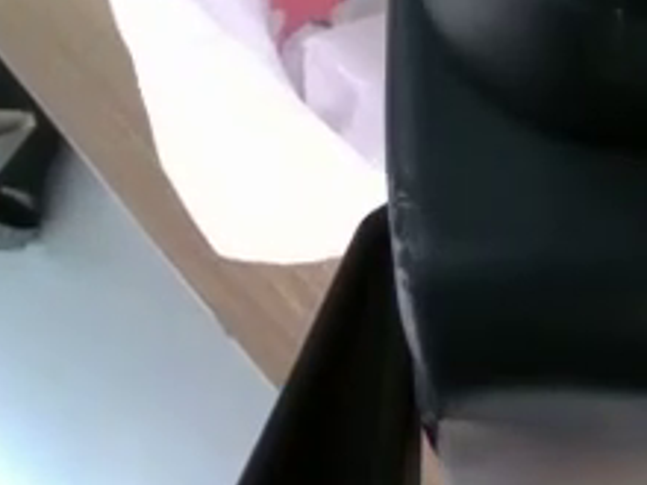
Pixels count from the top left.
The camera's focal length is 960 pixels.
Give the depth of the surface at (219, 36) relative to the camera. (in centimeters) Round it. About 31 centimeters.
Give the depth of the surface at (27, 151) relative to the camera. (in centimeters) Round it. About 181 centimeters.
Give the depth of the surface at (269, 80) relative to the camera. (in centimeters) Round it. About 29 centimeters.
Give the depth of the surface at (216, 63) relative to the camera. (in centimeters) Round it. About 31 centimeters.
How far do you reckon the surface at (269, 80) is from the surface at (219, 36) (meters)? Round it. About 0.03 meters.
